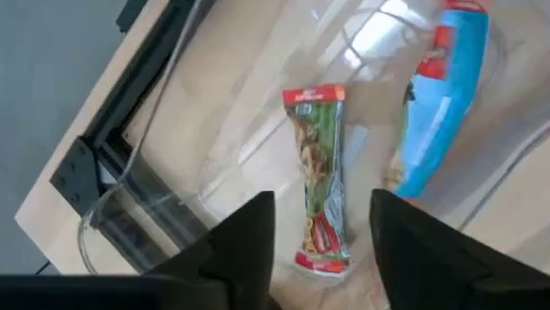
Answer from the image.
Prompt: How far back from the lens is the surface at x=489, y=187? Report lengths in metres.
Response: 0.236

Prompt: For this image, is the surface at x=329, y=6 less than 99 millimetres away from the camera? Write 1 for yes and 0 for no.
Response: 0

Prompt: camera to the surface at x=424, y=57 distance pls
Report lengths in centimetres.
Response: 21.1

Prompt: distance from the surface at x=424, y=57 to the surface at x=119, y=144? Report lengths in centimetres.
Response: 25.5

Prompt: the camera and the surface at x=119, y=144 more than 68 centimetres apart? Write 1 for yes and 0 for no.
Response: 0

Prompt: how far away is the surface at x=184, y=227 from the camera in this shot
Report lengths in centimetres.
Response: 32.0

